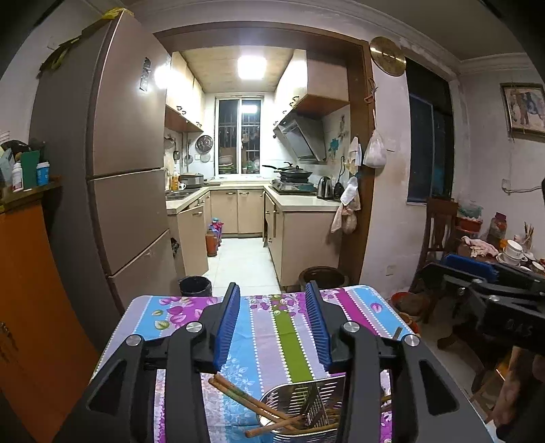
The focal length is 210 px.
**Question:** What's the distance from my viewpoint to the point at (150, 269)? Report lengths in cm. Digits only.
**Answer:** 86.7

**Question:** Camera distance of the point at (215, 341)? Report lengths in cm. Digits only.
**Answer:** 7.2

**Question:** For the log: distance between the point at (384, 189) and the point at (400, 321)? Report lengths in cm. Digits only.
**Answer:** 110.2

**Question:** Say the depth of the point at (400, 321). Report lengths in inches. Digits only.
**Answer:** 18.1

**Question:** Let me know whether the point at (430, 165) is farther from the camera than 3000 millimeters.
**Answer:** no

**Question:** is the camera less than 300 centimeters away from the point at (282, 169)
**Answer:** yes

